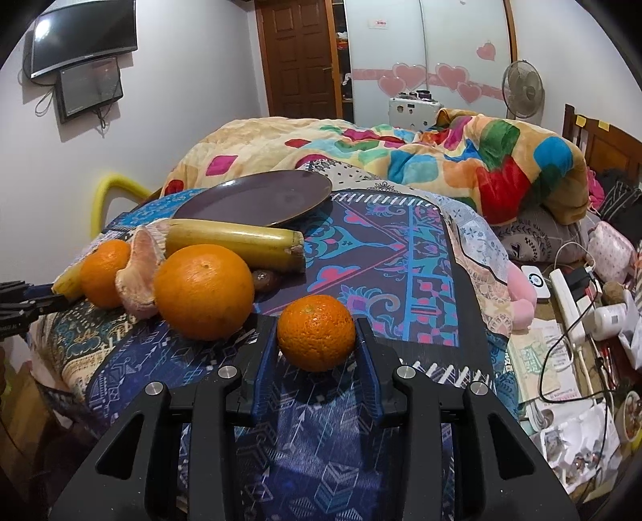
From the look of it, the spot at pixel (279, 472) is 80 mm from the camera.
The straight-line distance between the spot at pixel (490, 149) and the spot at pixel (448, 136) is 295 mm.
Of the spot at pixel (510, 324) and the spot at pixel (231, 293), the more remote from the camera is the spot at pixel (510, 324).
